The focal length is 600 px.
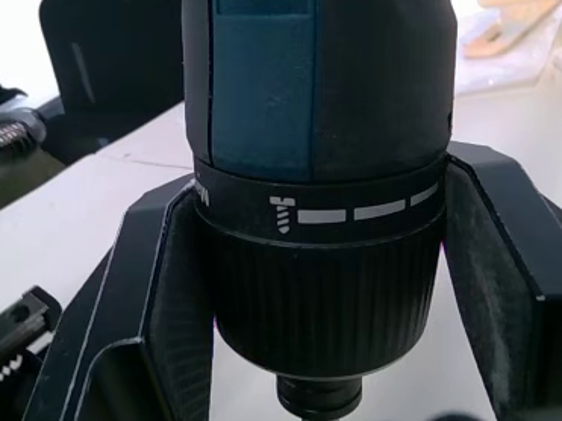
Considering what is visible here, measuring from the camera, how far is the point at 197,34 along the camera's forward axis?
2.83 inches

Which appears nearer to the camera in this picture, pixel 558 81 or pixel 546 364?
pixel 546 364

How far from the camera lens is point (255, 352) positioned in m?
0.088

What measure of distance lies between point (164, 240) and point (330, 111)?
0.089 ft

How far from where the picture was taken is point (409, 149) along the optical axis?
7.4 centimetres

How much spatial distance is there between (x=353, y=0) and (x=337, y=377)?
0.170ft

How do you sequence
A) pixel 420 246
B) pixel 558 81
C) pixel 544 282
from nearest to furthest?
pixel 544 282
pixel 420 246
pixel 558 81

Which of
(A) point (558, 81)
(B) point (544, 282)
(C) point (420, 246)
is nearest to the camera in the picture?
(B) point (544, 282)

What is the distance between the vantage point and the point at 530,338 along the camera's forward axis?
0.209ft

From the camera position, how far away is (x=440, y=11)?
7.0cm

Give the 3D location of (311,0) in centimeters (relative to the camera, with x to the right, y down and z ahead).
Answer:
(0.3, -2.3, 6.4)

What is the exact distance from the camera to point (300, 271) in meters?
0.078

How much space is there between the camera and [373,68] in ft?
0.223

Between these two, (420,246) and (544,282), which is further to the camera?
(420,246)

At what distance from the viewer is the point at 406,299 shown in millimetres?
86

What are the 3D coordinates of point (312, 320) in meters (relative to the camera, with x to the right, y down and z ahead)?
(0.004, 0.015, 0.082)

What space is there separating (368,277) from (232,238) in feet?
0.062

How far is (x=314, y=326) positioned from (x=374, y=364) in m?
0.013

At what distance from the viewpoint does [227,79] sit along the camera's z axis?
0.071 meters

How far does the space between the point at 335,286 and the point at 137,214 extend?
0.094 ft

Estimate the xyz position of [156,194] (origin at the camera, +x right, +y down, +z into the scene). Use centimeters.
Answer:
(-1.8, -0.2, 8.7)
